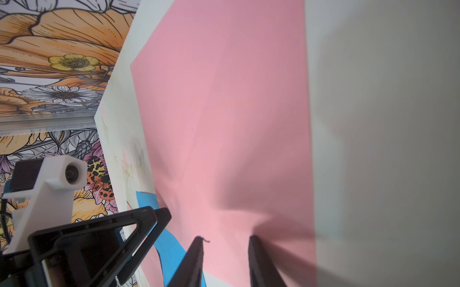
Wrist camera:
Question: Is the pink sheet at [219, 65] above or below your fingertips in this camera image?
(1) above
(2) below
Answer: (1)

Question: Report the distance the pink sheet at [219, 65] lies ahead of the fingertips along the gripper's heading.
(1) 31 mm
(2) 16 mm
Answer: (1)

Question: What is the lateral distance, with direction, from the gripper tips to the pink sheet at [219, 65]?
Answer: Left by 5 mm.

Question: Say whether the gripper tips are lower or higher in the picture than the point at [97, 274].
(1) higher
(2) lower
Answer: (1)

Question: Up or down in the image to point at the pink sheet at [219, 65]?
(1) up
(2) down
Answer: (1)

